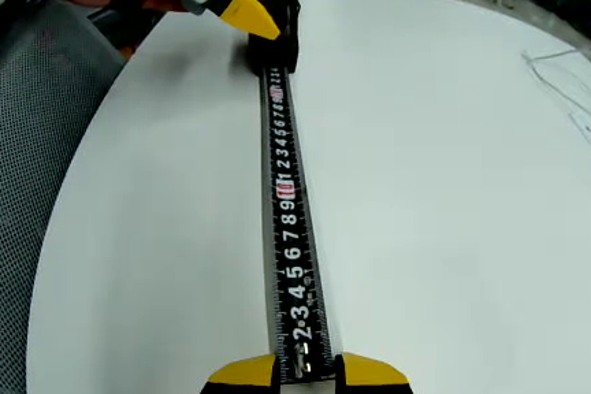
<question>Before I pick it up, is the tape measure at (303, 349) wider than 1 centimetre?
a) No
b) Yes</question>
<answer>b</answer>
